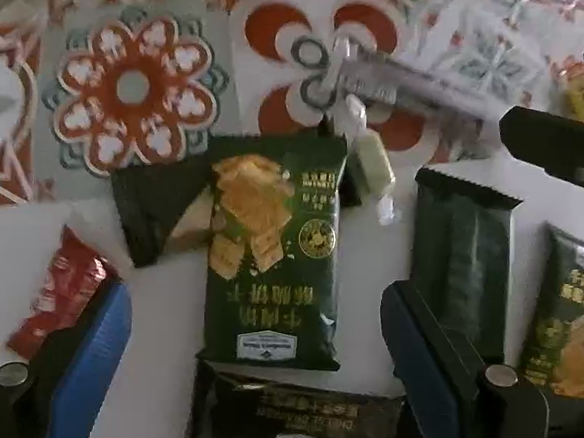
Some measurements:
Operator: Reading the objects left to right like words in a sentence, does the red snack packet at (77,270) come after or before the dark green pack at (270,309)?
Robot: Before.
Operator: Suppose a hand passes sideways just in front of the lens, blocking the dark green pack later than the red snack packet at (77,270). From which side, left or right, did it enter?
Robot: Left.
